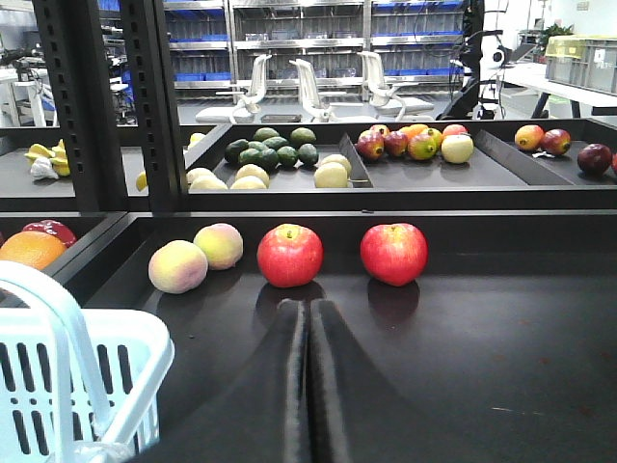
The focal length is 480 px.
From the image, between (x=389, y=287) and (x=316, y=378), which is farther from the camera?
(x=389, y=287)

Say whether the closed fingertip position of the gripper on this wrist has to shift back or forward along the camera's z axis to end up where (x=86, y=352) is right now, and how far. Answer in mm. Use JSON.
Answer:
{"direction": "forward", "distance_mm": 129}

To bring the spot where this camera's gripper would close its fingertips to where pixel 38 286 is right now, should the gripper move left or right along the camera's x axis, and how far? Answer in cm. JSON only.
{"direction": "left", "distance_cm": 12.9}

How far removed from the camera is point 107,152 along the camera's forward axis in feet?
2.776

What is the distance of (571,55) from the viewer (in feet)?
7.382

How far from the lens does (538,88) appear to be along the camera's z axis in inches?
91.02

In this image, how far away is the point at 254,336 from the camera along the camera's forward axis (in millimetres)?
605

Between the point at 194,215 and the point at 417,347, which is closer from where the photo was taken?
the point at 417,347

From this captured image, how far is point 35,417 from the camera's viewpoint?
0.407m

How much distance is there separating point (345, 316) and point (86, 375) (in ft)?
1.394

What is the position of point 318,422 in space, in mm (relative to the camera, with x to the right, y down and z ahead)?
(3, 38, 89)

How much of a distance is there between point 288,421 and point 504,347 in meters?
0.561

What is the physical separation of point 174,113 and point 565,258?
2.280ft

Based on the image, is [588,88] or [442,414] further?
[588,88]

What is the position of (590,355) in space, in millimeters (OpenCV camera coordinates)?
(323, 157, 543)

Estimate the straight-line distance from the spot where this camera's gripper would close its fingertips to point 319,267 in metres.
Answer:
0.593

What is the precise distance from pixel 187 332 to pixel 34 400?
0.739ft

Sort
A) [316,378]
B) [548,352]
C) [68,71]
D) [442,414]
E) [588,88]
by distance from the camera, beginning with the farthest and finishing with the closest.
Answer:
1. [588,88]
2. [68,71]
3. [548,352]
4. [442,414]
5. [316,378]

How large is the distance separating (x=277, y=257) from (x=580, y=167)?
2.943ft

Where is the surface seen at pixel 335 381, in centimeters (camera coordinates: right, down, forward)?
(0.5, 2.8, 8.0)

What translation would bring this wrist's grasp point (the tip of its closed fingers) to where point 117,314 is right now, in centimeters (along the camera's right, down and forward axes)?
(-14.6, 4.7, 25.7)

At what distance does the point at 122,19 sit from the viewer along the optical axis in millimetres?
729

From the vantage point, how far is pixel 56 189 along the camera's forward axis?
118.8 cm

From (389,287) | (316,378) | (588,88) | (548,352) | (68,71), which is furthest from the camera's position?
(588,88)

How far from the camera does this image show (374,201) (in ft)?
2.921

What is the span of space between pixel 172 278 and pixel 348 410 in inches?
24.76

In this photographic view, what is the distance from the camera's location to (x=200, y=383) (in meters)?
0.529
